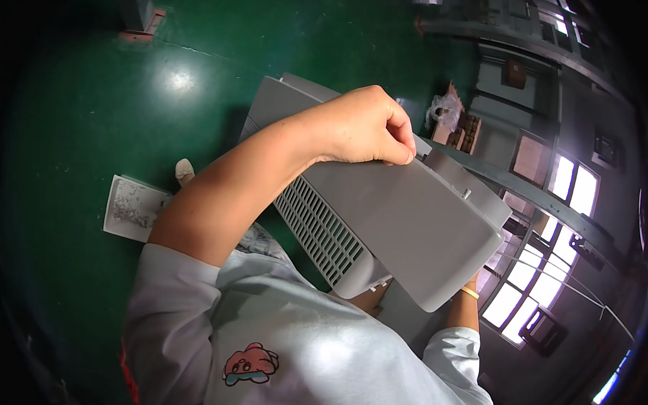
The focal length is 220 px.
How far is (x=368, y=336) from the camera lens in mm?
218

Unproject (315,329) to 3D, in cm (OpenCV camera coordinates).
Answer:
(-1.0, 13.4, 20.3)

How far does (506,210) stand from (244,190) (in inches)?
10.14

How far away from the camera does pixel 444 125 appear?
2.260 meters

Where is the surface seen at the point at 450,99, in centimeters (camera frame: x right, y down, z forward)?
(144.8, -121.0, 199.2)

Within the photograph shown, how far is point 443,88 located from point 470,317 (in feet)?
9.200

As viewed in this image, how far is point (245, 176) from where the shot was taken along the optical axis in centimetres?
15.3

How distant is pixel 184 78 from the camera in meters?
0.720

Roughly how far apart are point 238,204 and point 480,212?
22.8 cm

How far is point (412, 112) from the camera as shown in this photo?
2.173 meters

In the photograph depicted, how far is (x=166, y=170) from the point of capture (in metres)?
0.824

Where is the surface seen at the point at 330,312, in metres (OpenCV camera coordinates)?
(0.009, 0.141, 0.255)

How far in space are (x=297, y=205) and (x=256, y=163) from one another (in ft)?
0.665

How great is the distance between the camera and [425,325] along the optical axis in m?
1.906

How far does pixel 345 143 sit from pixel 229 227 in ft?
0.382

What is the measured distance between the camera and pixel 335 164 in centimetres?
29.1

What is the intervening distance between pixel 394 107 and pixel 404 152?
4.4 centimetres

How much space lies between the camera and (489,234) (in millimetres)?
156
